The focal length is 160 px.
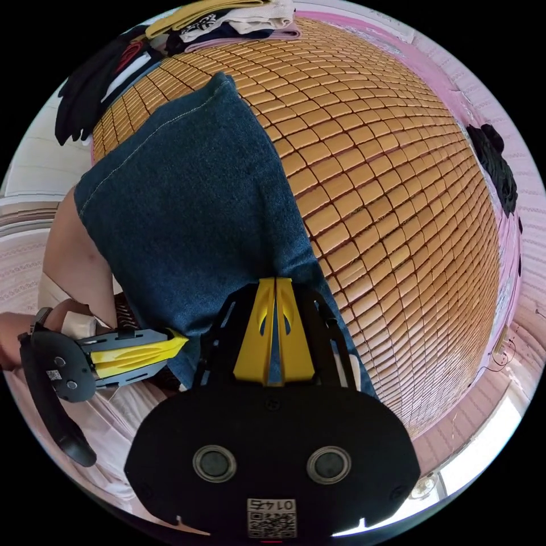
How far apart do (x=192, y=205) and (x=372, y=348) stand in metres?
0.34

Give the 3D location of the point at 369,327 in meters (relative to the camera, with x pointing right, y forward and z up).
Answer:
(0.152, 0.220, -0.078)

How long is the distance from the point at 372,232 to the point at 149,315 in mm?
340

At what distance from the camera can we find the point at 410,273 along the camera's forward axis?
20.5 cm

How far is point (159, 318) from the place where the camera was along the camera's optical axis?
0.19 metres

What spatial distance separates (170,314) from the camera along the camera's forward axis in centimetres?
19.0

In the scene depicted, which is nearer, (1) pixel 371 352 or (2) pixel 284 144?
(2) pixel 284 144

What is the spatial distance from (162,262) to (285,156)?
20.4cm

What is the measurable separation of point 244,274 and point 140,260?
0.14 meters

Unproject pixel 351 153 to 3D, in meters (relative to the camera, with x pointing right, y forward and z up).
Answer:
(0.110, 0.169, 0.176)

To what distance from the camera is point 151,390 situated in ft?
0.91

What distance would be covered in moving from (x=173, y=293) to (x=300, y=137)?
10.53 inches

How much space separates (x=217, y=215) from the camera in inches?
6.12

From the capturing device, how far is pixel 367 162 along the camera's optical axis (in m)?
0.17

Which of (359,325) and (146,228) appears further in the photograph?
(359,325)

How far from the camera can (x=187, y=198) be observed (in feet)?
0.48

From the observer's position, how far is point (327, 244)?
19.3cm

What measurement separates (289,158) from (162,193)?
161 millimetres

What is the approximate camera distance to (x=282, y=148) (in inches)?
6.58

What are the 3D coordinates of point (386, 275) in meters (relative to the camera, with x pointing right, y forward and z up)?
(0.170, 0.207, 0.005)

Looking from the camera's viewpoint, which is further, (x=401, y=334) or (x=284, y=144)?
(x=401, y=334)
